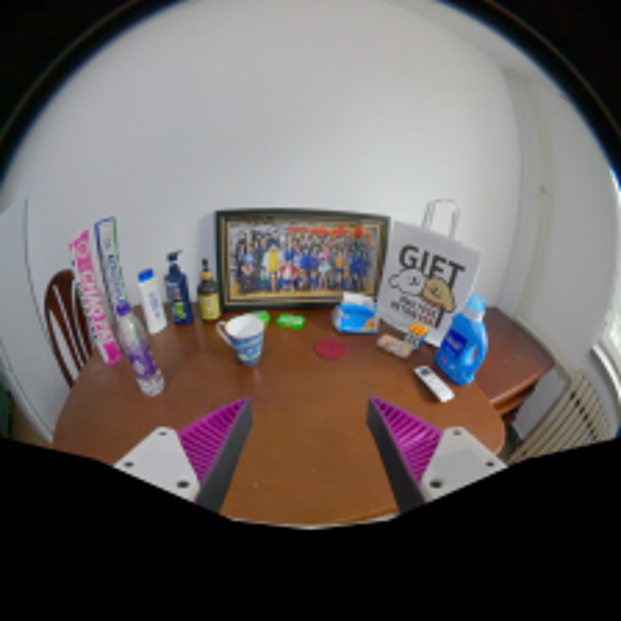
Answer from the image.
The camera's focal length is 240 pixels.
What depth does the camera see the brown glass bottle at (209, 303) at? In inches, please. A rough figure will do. 28 inches
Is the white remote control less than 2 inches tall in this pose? yep
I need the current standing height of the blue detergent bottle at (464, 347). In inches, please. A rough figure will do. 9 inches
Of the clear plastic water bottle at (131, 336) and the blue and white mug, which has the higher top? the clear plastic water bottle
